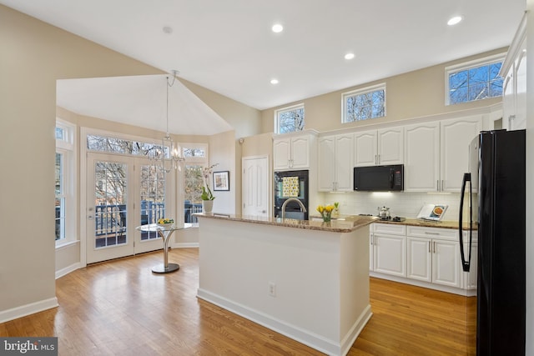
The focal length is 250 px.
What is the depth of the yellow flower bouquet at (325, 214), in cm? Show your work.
Opposite edges: (316, 209), (334, 209)
Actual size: about 16.9 cm
Size in the image = 334 - 316 = 18 px
Depth = focal length * actual size / size in the image = 250 * 16.9 / 18 = 234.7 cm
